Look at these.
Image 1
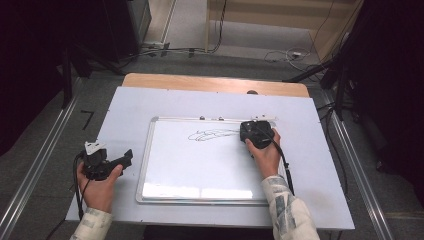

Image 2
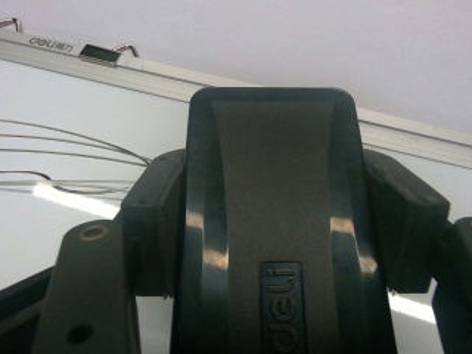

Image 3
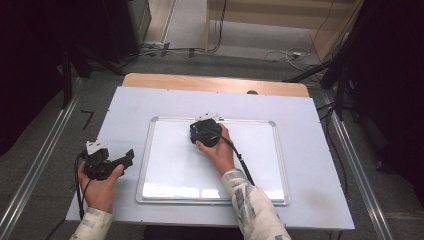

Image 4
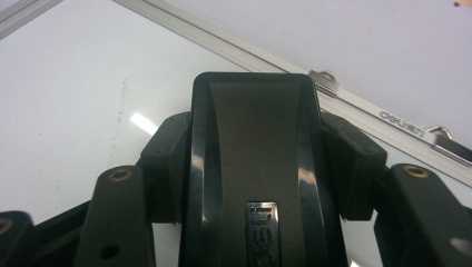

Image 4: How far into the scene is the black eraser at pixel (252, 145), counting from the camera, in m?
0.080 meters
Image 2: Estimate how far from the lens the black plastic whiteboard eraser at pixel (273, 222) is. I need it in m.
0.074 meters
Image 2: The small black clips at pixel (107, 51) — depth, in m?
0.152 meters
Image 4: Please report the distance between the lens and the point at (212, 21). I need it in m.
0.157 meters
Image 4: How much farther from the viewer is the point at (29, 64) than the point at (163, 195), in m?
0.062 meters
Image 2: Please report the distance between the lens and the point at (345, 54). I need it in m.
0.171 meters
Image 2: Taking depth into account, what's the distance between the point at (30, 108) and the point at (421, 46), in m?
0.202 meters
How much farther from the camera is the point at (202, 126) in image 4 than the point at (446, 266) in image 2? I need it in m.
0.022 meters
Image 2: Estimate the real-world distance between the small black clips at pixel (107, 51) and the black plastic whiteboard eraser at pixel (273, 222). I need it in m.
0.126 meters
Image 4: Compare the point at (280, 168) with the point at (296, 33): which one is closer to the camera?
The point at (280, 168)
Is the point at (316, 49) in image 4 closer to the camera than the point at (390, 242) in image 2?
No
